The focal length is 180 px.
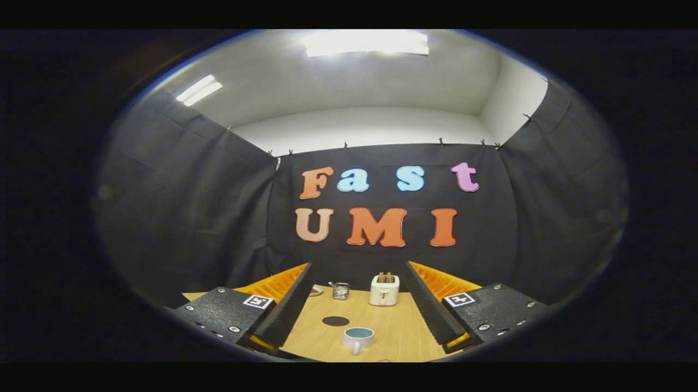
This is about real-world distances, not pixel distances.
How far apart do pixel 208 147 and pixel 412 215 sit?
4.959 feet

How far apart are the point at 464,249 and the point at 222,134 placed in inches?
75.61

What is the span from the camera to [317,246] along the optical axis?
117.8 centimetres

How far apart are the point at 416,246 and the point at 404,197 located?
36.2 cm

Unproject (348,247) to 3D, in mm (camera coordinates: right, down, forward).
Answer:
(-27, 329, 1115)

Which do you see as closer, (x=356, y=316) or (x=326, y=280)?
(x=356, y=316)

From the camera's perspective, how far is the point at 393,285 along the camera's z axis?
2.692ft

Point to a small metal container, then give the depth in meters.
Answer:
(341, 291), 0.934 meters

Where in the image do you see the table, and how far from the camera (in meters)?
(403, 326), 0.568 meters

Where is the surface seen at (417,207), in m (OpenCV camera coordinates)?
(0.405, 0.031, 1.063)

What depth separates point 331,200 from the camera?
1251 mm

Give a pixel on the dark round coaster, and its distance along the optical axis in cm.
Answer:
[335,321], 64.8 cm

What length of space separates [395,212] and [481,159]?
0.798 m

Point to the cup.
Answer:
[358, 337]

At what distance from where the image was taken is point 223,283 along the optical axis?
92.4cm

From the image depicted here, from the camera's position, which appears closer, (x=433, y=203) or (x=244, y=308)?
(x=244, y=308)

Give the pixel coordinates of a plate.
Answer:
(316, 291)

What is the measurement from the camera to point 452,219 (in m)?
0.975

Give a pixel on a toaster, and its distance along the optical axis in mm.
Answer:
(384, 290), 799 mm

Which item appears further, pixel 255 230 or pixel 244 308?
pixel 255 230

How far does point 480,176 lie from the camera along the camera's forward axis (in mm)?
999

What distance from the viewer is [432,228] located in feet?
3.293

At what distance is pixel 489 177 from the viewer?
97.8cm
